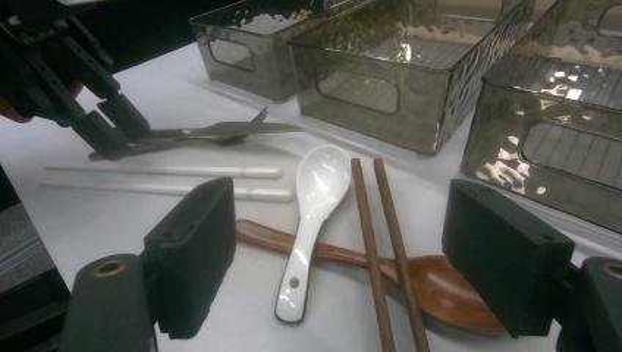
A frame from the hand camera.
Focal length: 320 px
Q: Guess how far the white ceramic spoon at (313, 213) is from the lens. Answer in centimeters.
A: Its depth is about 21.5 cm.
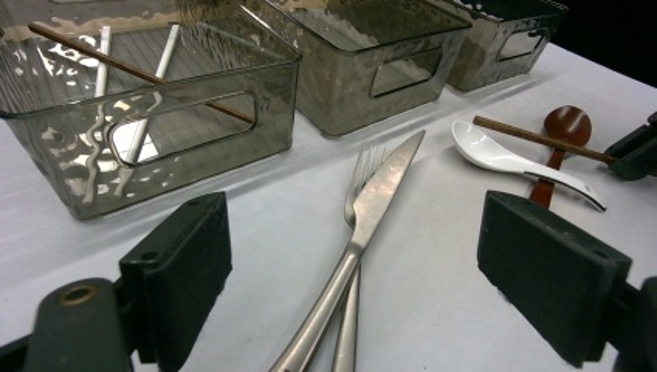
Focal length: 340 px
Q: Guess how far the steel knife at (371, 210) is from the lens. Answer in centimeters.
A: Its depth is about 21.3 cm.
